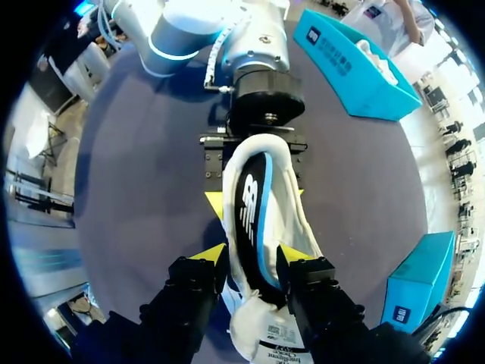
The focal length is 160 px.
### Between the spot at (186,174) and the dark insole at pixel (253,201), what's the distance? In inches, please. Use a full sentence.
In the real scene, the spot at (186,174) and the dark insole at pixel (253,201) are separated by 5.6 in, point to point.

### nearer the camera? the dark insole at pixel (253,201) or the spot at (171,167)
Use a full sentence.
Comparing the dark insole at pixel (253,201) and the spot at (171,167), the smaller distance from the camera belongs to the dark insole at pixel (253,201).

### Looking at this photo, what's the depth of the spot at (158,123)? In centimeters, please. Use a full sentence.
The estimated depth of the spot at (158,123) from the camera is 23.0 cm.

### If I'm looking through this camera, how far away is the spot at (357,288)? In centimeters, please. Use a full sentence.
The spot at (357,288) has a depth from the camera of 21.9 cm.

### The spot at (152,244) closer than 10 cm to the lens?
no

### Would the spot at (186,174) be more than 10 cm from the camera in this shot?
yes

